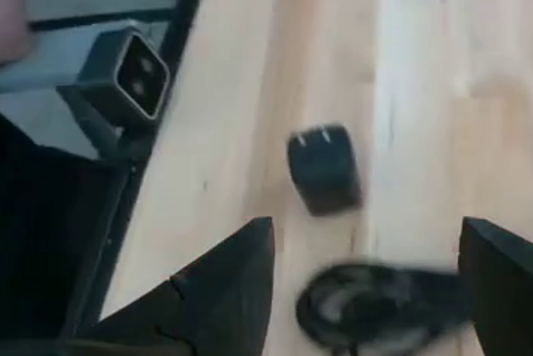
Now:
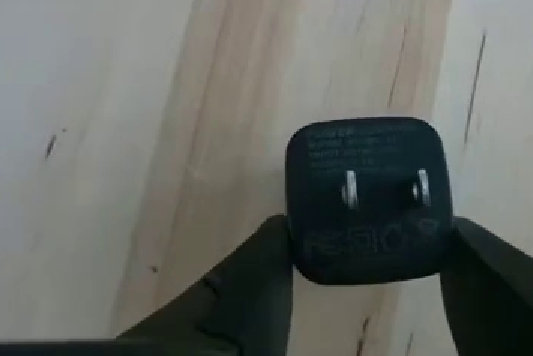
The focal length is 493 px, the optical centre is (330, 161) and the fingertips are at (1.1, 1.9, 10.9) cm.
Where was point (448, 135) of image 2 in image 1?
[379, 146]
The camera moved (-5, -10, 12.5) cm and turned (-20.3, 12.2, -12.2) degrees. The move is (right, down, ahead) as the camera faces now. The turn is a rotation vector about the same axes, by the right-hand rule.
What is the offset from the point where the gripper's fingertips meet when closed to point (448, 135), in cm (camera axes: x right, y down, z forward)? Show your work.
Same point in image 1: (379, 146)
Lens distortion: small
Corrected for the turn = (379, 146) rotated by (20.3, -12.2, 12.2) degrees = (295, -38)
Parallax in y = -38 - 135 = -173 px
Pixels from centre = -38 - 161 = -199 px
Depth = (focal length * move down - pixels from centre * move ahead) / parallax = (493 * (-10) - (-199) * 12.5) / (-173) = (-4930 - (-2487.5)) / (-173) = -2442.5 / (-173) = 14.1 cm
Right of the camera = (x - centre x) * depth / focal length = (448 - 330) * 14.1 / 493 = 3.4 cm
Down from the camera = (y - centre y) * depth / focal length = (135 - 161) * 14.1 / 493 = -0.7 cm
From the fingertips = (right, down, depth) - fingertips = (3.4, -0.7, 14.1) - (1.1, 1.9, 10.9) = (2.3, -2.6, 3.2) cm
If I closed now, would that point be between the fingertips? no
